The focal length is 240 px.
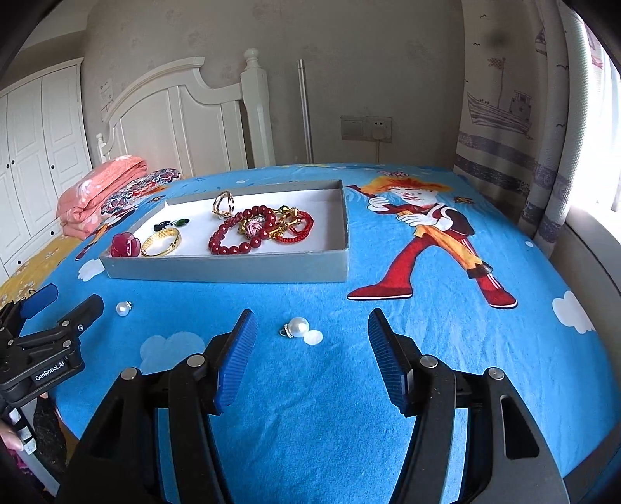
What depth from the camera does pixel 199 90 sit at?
0.751 m

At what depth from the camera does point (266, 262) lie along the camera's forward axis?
0.612 ft

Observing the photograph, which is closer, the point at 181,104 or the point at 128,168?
the point at 181,104

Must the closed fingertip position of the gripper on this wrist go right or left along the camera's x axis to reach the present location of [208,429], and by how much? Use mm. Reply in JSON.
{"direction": "left", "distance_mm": 29}

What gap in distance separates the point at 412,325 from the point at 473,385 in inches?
3.60

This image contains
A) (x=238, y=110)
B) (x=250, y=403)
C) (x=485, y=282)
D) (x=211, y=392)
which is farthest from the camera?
(x=238, y=110)

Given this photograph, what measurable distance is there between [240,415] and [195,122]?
111.6cm

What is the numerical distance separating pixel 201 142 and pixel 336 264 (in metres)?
1.015

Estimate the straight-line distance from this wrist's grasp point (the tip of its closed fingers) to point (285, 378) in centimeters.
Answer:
4.1

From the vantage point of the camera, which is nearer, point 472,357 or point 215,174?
point 472,357

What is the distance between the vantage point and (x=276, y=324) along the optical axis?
166 millimetres

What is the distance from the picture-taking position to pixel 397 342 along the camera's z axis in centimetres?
8.5

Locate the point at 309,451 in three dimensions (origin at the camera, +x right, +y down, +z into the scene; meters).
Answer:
(-0.001, 0.099, 0.092)

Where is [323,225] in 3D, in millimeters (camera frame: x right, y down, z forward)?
(13, -35, 273)

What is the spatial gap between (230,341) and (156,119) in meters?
1.332

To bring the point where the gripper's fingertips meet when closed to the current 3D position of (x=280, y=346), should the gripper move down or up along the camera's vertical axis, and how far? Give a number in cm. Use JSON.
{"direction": "down", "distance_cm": 2.3}

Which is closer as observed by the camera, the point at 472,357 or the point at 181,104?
the point at 472,357

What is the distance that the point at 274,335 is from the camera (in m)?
0.158

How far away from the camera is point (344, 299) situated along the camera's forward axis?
0.597ft

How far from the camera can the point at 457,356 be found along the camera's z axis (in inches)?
4.96

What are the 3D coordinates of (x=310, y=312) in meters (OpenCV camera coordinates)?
(-0.001, 0.041, 0.174)

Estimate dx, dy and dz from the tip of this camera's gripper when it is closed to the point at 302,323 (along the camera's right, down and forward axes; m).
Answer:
(-0.008, 0.007, 0.022)

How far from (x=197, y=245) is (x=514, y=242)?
15.54 inches

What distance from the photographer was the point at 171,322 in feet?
0.559

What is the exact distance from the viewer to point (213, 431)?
10.0 centimetres

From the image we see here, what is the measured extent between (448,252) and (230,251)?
22.0cm

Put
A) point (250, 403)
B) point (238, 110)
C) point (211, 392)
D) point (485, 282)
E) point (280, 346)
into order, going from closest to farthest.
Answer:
point (211, 392) < point (250, 403) < point (280, 346) < point (485, 282) < point (238, 110)
